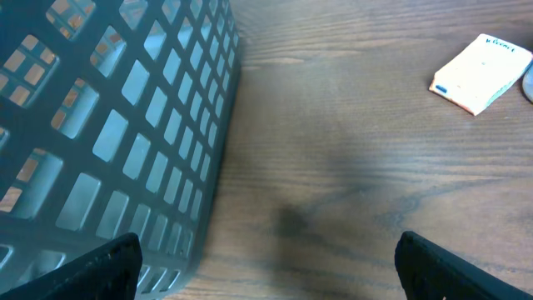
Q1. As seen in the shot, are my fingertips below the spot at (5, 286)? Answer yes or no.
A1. No.

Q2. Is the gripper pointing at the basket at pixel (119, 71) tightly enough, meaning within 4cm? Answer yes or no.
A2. No.

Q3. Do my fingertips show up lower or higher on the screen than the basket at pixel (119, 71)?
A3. Lower.

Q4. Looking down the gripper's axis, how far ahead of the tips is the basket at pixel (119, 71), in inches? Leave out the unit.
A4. 2.7

